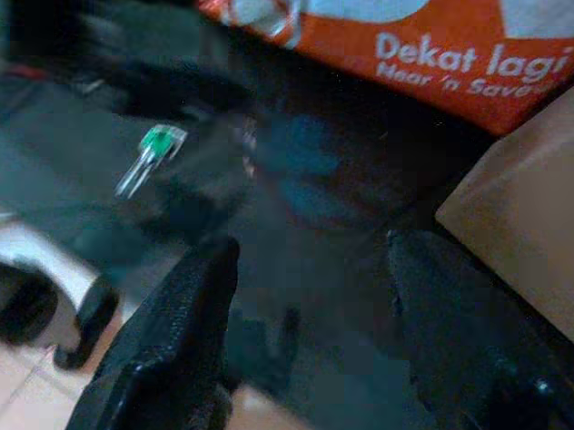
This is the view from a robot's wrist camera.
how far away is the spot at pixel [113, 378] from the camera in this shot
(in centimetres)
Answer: 5.8 cm
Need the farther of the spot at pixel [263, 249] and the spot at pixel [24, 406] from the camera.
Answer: The spot at pixel [24, 406]
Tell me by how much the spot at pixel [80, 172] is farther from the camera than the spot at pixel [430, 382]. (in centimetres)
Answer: 16.4 cm
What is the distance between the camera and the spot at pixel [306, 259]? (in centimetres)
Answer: 23.0 cm
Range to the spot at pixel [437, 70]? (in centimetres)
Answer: 22.4 cm
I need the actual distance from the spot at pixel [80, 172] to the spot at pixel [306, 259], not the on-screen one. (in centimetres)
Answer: 16.1 cm
